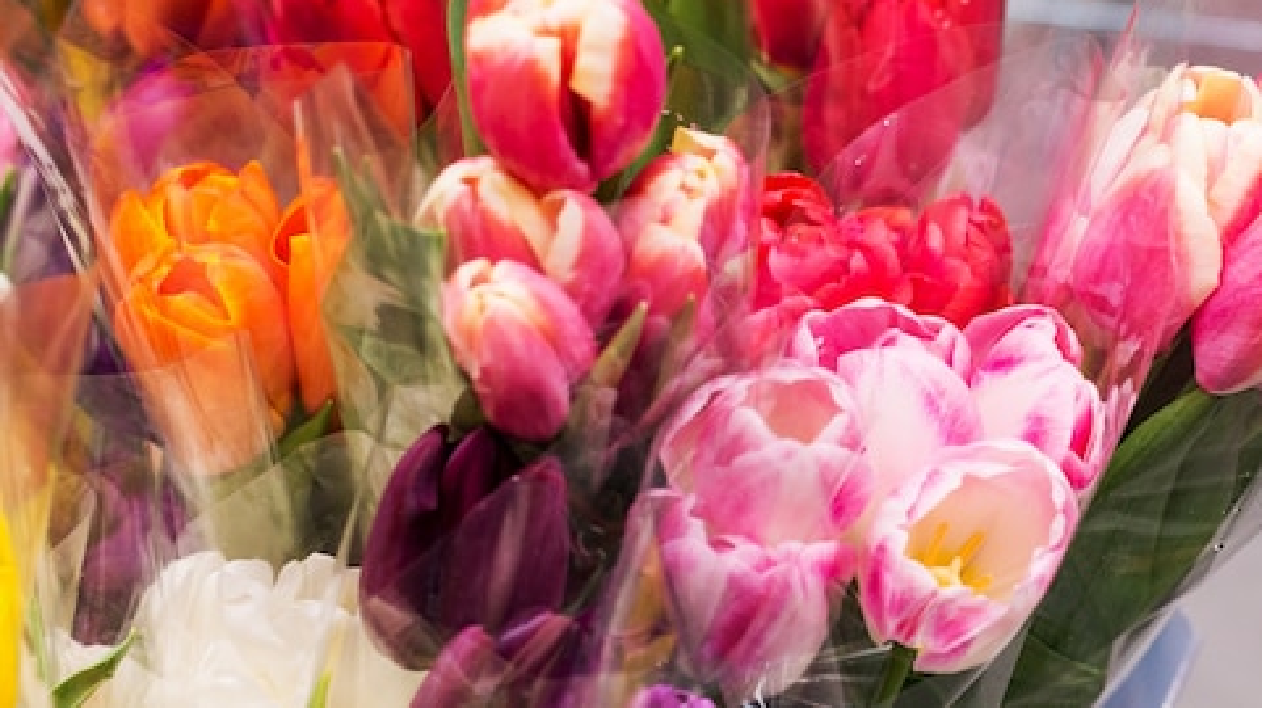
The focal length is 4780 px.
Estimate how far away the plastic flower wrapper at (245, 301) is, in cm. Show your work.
Opposite edges: (248, 49), (245, 553)
True size ~ 12.0 cm
Apparent size = sqrt((248 - 245)**2 + (553 - 49)**2) = 504 px
Depth = focal length * true size / apparent size = 4780 * 12.0 / 504 = 113.8 cm
